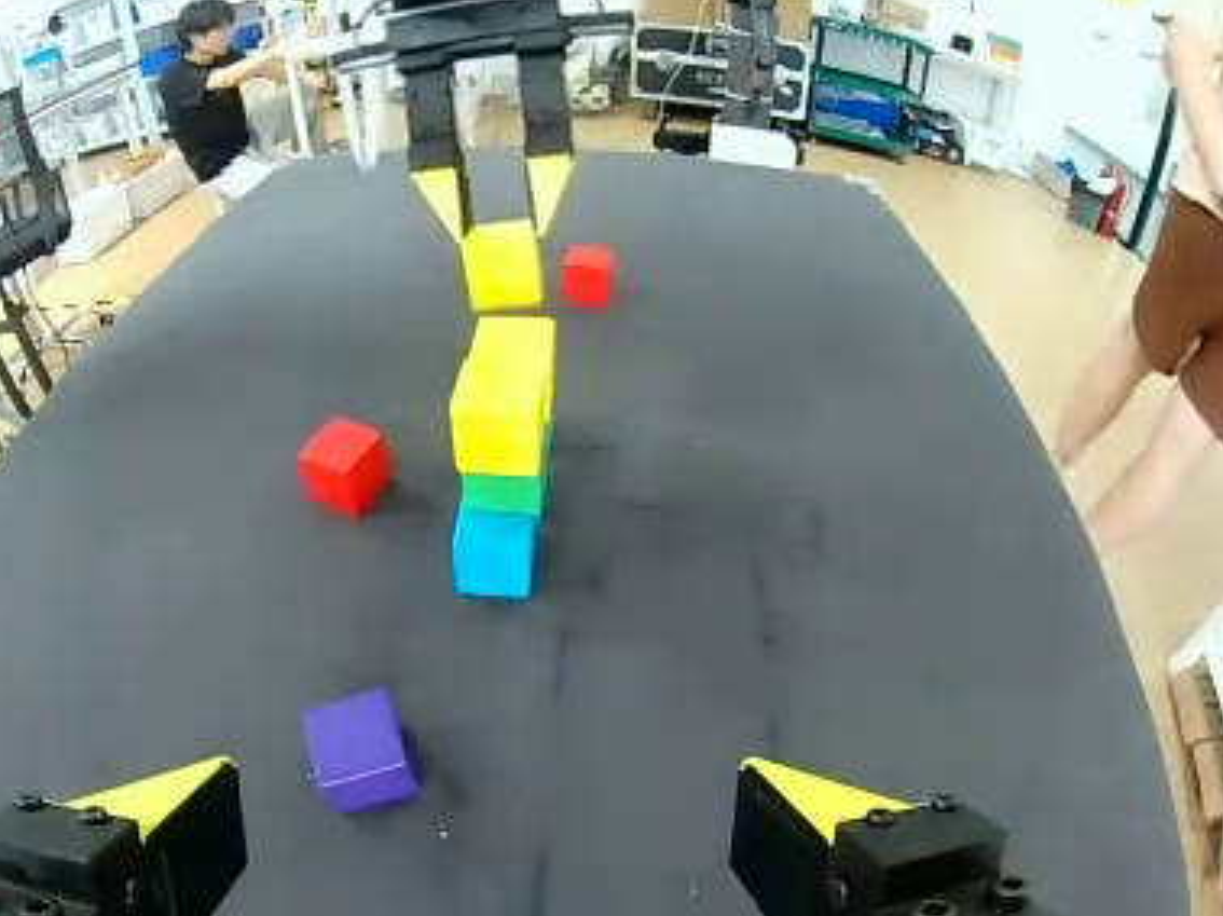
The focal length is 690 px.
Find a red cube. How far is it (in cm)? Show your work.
Position in the image: (344, 464)
Endpoints: (327, 505), (367, 424)
Apparent size = sqrt((367 - 327)^2 + (505 - 424)^2) = 90 px
True size: about 4.2 cm
Depth = focal length * true size / apparent size = 690 * 4.2 / 90 = 32.2 cm
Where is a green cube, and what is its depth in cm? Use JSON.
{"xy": [516, 496], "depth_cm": 26.0}
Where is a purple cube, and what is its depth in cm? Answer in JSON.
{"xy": [351, 733], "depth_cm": 21.2}
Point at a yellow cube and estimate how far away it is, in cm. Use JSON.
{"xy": [503, 254], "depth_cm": 27.2}
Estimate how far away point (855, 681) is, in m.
0.243
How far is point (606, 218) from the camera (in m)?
0.534
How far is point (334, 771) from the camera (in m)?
0.204
